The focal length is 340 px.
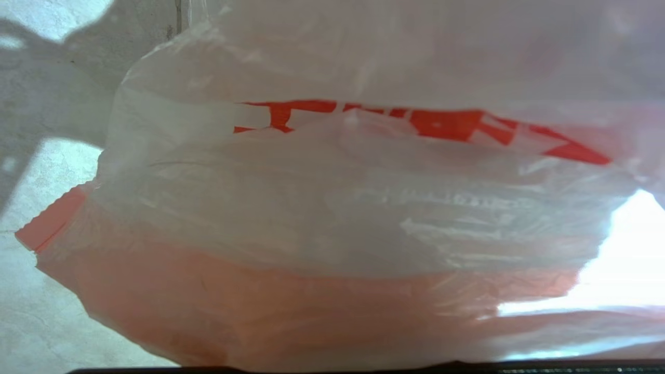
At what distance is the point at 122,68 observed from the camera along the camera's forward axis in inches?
11.06

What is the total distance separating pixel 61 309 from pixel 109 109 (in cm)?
24.5

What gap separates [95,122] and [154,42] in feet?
0.291

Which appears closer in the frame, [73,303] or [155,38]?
[155,38]

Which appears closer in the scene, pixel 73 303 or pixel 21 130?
pixel 21 130

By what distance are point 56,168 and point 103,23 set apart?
13.8 cm

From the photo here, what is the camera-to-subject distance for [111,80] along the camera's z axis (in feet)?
0.930

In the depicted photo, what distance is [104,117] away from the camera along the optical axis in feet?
0.969

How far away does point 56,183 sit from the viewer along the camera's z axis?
311 mm

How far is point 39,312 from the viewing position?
370 mm

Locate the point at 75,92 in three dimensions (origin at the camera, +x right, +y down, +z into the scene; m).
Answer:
(-0.214, -0.082, 0.281)

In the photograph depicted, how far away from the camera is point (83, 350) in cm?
40.9

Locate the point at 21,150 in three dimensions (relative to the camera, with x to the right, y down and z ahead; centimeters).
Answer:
(-26.9, -3.5, 29.1)

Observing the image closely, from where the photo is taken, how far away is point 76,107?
0.286 metres

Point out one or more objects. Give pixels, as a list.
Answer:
- new bag (333, 208)

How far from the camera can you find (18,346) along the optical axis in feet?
1.258
